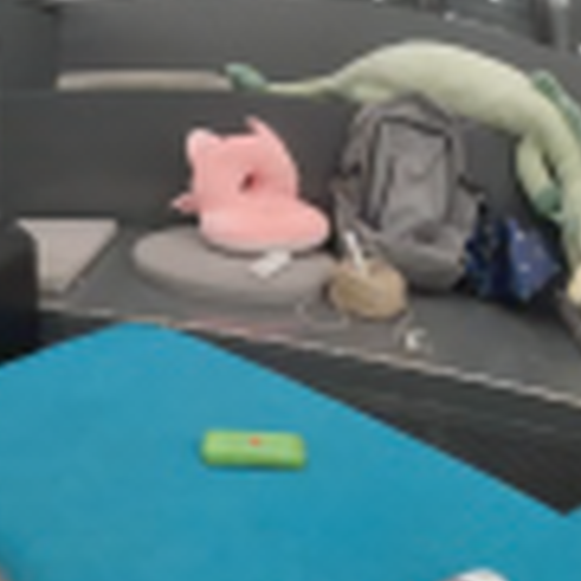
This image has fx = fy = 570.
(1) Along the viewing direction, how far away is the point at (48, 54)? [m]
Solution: It's about 1.802 m away.
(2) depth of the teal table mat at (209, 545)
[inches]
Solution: I'd estimate 18.3 in.
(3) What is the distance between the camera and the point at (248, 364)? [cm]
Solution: It's about 82.8 cm away.
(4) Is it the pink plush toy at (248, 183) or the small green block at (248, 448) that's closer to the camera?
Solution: Closer: the small green block
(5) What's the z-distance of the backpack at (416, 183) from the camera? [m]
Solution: It's 1.246 m away.
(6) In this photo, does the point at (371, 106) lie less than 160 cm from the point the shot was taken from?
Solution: yes
